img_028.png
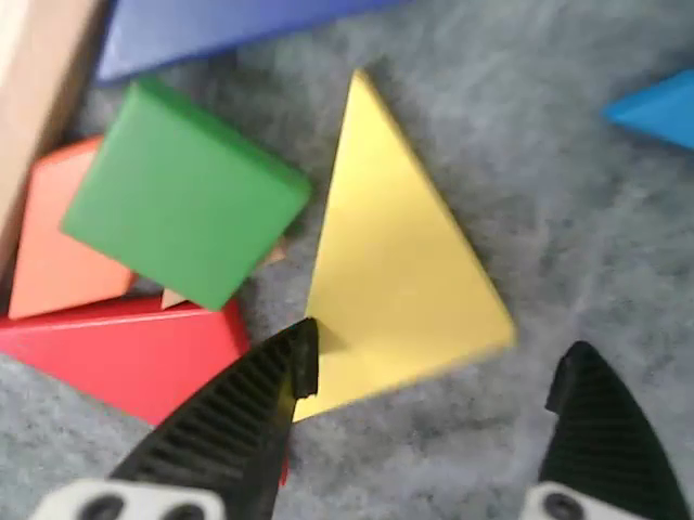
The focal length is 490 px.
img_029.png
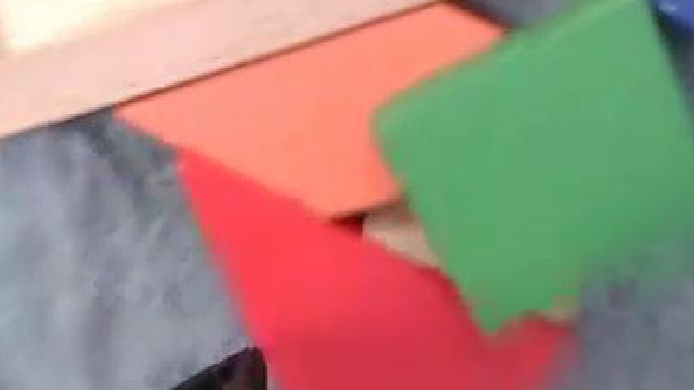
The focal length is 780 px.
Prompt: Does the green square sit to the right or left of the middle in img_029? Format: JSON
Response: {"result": "right"}

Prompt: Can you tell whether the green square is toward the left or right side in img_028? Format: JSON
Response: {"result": "left"}

